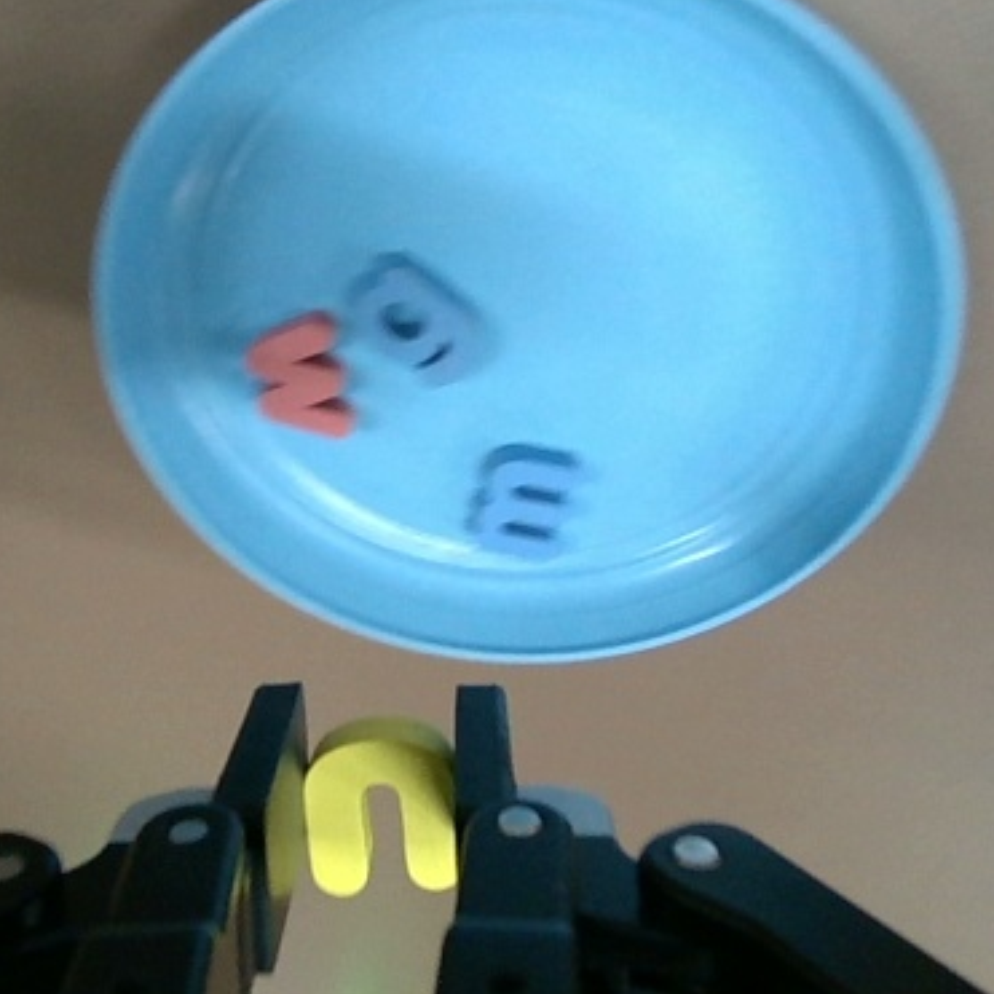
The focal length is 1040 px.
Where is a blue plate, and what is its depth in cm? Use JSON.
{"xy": [534, 274], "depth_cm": 25.1}
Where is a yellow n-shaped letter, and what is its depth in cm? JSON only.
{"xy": [403, 756], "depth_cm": 14.7}
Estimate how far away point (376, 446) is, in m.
0.28
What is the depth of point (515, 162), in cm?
23.6
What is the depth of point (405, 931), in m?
0.42
